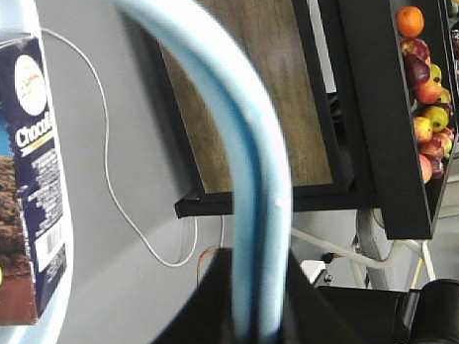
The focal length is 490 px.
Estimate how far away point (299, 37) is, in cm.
118.2
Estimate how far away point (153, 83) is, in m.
1.494
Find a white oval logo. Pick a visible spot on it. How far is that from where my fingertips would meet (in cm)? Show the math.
Where the fingertips would meet: at (256, 280), depth ≈ 12.0 cm
White oval logo: at (31, 90), depth ≈ 19.1 cm
Ahead = object depth - fingertip depth = 19.1 - 12.0 = 7.1 cm
Right of the fingertips ≈ -8.8 cm
Down from the fingertips ≈ -5.7 cm
Distance = sqrt(ahead^2 + right^2 + down^2) = sqrt(7.1^2 + (-8.8)^2 + (-5.7)^2) = 12.7 cm
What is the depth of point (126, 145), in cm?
137.7
